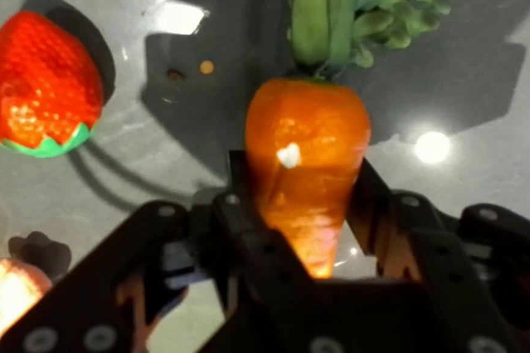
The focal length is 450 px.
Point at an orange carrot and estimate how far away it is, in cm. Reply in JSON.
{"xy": [307, 123], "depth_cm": 13.5}
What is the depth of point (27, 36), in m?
0.15
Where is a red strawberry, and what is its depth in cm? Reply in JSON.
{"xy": [34, 80], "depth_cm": 14.3}
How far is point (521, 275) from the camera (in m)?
0.11
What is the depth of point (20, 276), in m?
0.20
